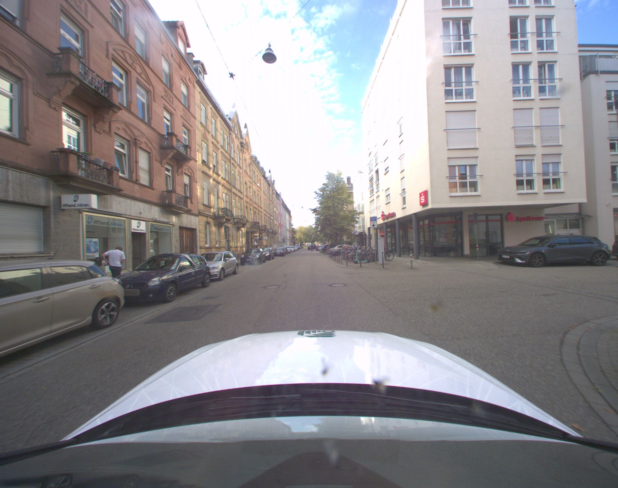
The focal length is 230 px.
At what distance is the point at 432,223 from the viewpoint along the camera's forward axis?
56.5ft

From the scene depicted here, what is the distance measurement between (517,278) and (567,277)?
163 centimetres

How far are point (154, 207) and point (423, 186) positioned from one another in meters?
16.3

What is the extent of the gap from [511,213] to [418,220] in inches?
232

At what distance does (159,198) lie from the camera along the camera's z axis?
1410 cm

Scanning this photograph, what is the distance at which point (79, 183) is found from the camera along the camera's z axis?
8597 mm

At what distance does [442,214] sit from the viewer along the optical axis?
16679mm

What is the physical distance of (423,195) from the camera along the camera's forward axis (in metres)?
14.2

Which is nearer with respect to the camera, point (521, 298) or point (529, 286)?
point (521, 298)

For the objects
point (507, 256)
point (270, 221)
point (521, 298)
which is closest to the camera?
point (521, 298)

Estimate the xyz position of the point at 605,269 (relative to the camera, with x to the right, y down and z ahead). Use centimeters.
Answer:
(1289, 116, 1019)

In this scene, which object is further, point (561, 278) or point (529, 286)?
point (561, 278)

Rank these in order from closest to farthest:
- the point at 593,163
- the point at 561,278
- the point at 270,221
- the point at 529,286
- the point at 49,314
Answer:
the point at 49,314
the point at 529,286
the point at 561,278
the point at 593,163
the point at 270,221

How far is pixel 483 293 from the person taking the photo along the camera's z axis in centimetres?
632

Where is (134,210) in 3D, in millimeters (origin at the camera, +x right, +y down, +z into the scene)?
(-9234, -1631, 11963)

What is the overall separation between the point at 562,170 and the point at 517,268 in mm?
7606

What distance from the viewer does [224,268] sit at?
11692mm

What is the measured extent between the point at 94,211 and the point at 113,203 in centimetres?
112

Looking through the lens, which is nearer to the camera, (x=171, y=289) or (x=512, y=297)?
(x=512, y=297)

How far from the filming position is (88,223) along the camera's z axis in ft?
30.9

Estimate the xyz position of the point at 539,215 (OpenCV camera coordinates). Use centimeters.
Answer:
(1575, -189, 1609)

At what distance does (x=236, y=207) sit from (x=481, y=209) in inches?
990

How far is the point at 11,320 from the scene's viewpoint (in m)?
3.33
